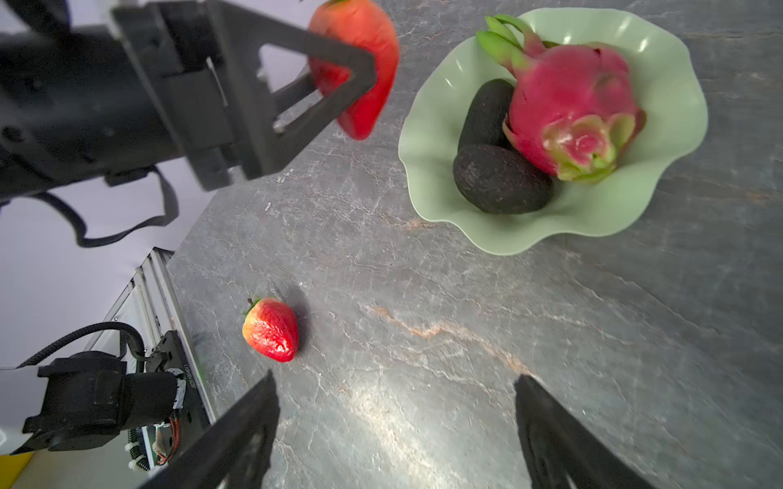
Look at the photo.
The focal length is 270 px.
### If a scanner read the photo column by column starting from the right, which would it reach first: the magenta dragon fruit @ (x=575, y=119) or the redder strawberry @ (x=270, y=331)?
the magenta dragon fruit

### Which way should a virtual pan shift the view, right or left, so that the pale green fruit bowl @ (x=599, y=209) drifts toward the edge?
left

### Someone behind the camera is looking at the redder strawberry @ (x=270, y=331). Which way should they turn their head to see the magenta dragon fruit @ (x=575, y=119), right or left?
right

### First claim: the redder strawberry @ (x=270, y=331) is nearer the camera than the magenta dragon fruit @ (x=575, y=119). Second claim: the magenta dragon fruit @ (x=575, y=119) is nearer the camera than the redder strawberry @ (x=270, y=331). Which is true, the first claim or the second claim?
the second claim

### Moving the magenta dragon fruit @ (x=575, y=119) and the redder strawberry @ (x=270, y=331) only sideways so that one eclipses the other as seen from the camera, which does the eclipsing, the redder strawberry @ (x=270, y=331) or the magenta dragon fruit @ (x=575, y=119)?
the magenta dragon fruit

